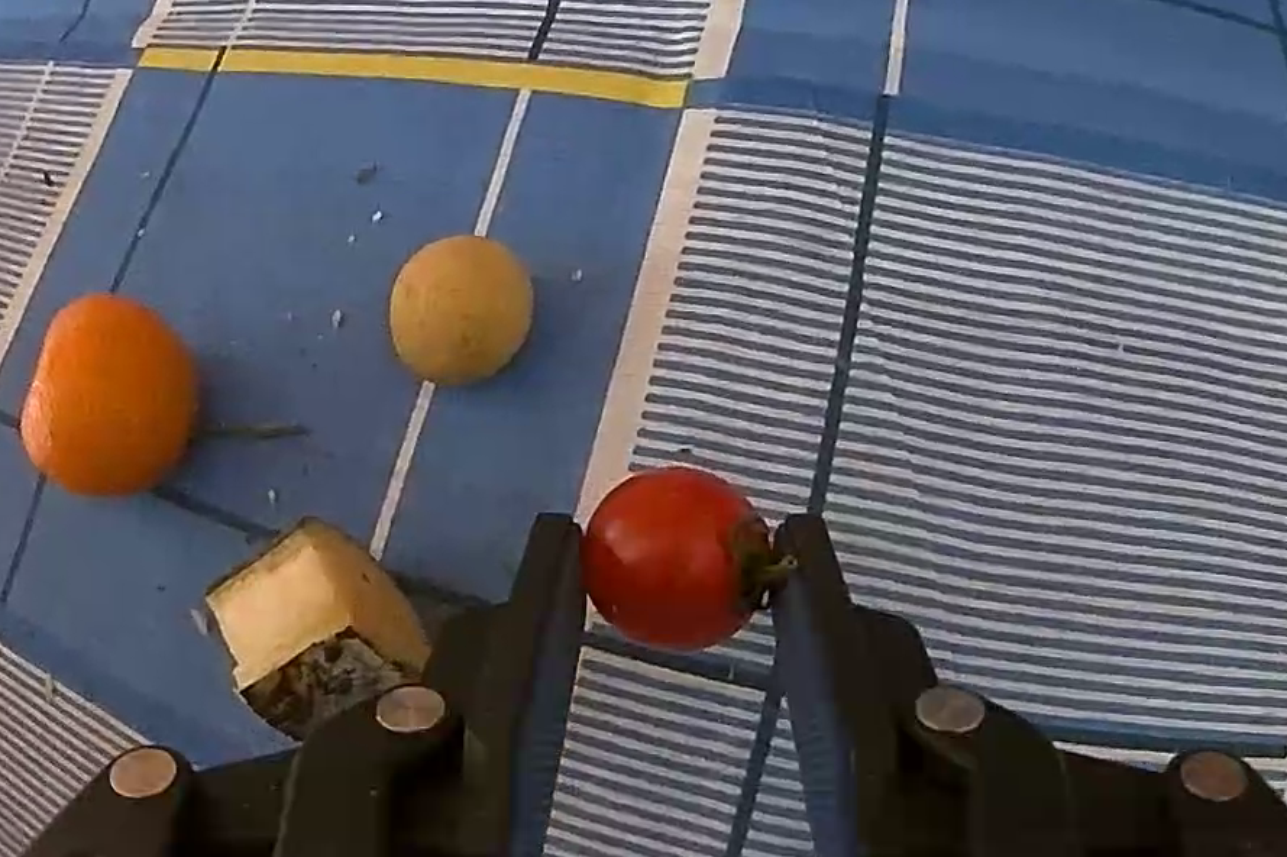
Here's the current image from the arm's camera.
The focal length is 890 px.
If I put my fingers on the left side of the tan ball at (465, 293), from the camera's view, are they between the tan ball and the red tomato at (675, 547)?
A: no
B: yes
A
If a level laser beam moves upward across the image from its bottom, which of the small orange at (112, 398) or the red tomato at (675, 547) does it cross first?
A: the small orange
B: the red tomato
B
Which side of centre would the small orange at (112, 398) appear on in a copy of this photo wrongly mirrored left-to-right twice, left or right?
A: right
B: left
B
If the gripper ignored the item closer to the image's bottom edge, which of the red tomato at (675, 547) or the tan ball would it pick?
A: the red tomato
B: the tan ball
B
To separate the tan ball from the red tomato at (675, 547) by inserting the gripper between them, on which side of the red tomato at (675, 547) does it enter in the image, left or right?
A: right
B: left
B
